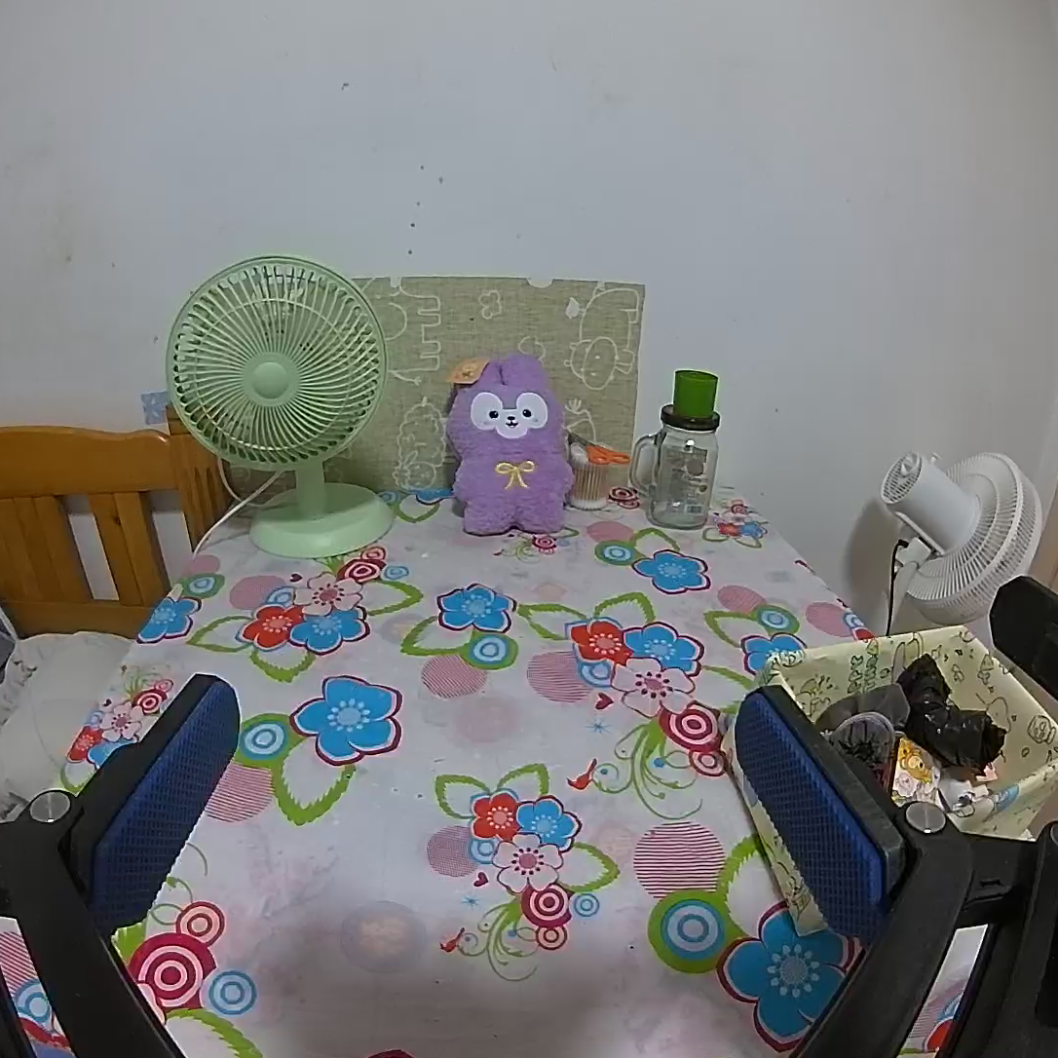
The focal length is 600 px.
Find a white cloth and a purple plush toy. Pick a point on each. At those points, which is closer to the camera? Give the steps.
White cloth: pixel (57, 674), depth ≈ 53.8 cm
Purple plush toy: pixel (507, 424), depth ≈ 69.3 cm
Comparison: 53.8 < 69.3
Closer to the camera: white cloth
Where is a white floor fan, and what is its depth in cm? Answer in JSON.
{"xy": [977, 520], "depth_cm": 68.0}
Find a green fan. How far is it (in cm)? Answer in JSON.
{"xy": [274, 345], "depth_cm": 50.8}
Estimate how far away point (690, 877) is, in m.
0.293
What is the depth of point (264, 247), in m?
0.676
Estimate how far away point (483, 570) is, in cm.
62.4
